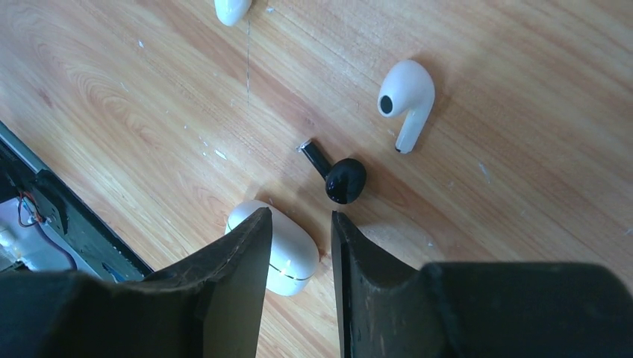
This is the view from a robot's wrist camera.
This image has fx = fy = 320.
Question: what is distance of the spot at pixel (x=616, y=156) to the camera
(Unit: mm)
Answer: 86 mm

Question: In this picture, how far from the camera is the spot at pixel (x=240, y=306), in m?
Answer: 0.086 m

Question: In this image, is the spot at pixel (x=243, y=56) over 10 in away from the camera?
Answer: no

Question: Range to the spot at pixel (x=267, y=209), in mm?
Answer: 140 mm

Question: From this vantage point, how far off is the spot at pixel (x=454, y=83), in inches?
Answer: 3.8 in

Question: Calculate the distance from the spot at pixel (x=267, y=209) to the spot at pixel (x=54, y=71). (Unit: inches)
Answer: 8.4 in

